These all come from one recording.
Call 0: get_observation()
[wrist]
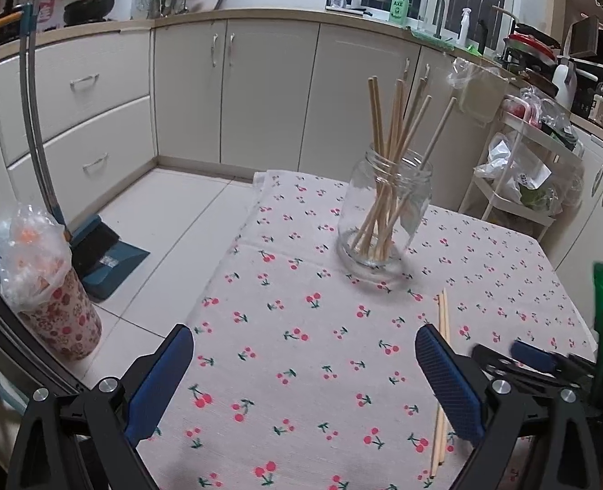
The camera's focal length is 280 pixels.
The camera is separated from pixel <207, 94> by 101.5 centimetres.
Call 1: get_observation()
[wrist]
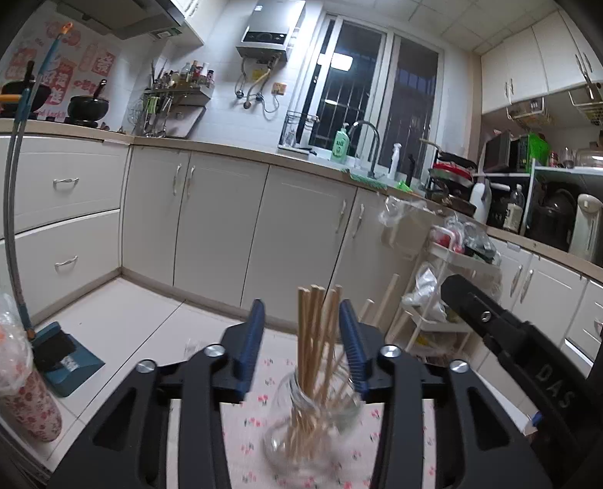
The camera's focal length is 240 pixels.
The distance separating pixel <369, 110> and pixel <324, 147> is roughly 45.7 centimetres.
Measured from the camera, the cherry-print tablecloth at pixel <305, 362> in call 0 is 19.8 centimetres away.
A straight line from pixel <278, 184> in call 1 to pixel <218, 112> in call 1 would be 88.9 centimetres long.
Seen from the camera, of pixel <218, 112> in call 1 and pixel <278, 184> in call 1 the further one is pixel <218, 112> in call 1.
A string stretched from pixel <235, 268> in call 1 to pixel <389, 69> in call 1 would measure 178.0 centimetres.
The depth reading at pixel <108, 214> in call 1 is 87.4 centimetres.
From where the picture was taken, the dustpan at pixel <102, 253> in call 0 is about 64.9 centimetres away.
